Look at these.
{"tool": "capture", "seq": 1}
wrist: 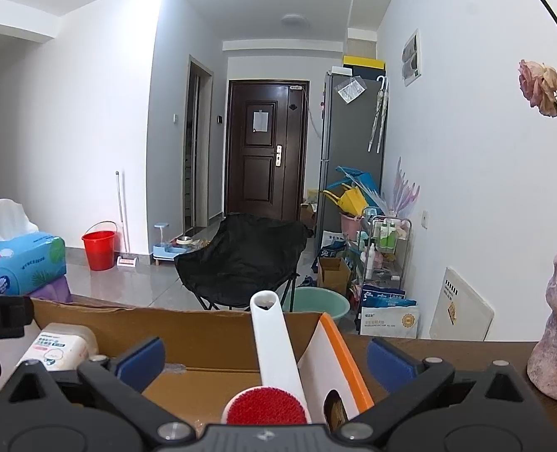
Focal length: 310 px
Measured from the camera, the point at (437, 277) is 4.2 ft away.
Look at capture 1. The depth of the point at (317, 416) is 0.7 ft.
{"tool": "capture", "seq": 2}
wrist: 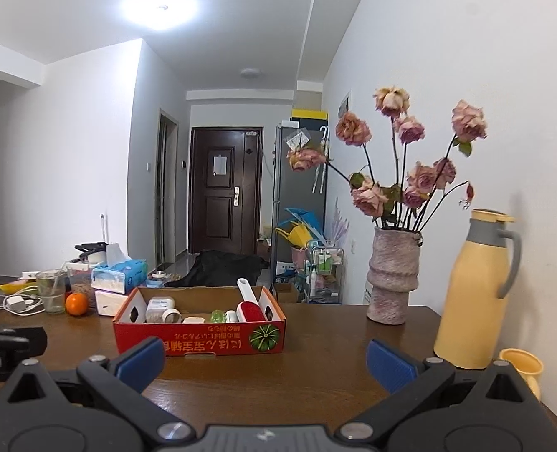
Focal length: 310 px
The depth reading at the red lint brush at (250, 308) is 2.1 ft.
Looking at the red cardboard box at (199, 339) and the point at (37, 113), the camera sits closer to the red cardboard box at (199, 339).
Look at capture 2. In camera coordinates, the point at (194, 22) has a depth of 8.1 ft.
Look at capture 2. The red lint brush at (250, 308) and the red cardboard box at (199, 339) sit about 0.5 ft from each other.
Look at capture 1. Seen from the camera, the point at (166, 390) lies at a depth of 0.8 ft.
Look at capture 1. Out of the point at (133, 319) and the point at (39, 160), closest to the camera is the point at (133, 319).
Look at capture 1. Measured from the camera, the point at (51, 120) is 8.0 ft away.
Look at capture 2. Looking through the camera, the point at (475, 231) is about 1.7 ft away.
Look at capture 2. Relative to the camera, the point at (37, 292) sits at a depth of 2.4 ft.
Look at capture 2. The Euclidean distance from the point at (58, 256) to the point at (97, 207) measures 2.6 ft.
